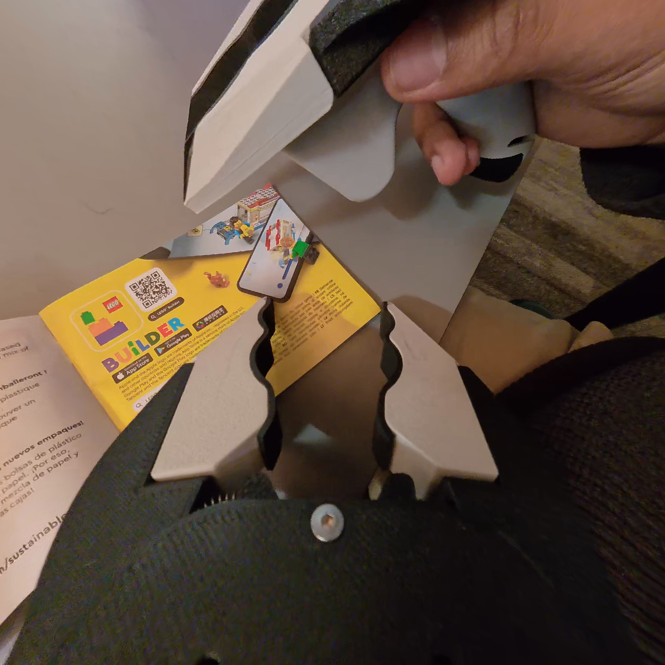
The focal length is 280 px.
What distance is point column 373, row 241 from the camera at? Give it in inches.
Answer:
7 inches
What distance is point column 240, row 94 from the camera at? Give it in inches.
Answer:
3 inches
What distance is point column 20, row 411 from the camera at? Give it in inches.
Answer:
4 inches
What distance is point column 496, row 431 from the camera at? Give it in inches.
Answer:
3 inches
